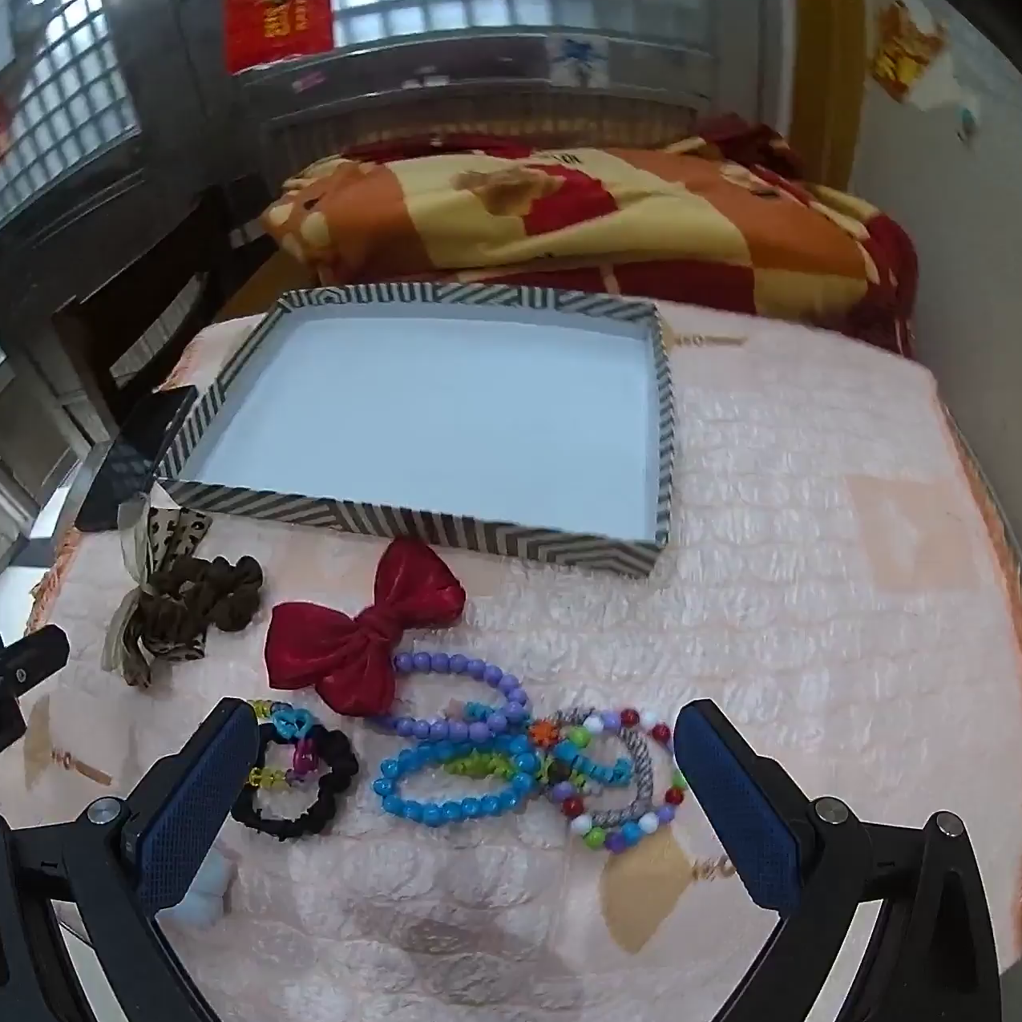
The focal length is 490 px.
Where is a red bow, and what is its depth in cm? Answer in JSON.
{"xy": [332, 651], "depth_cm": 23.6}
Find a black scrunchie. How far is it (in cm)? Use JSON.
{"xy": [332, 745], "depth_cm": 21.6}
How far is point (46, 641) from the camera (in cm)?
14.8
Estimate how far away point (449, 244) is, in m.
0.37
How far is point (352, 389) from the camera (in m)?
0.36
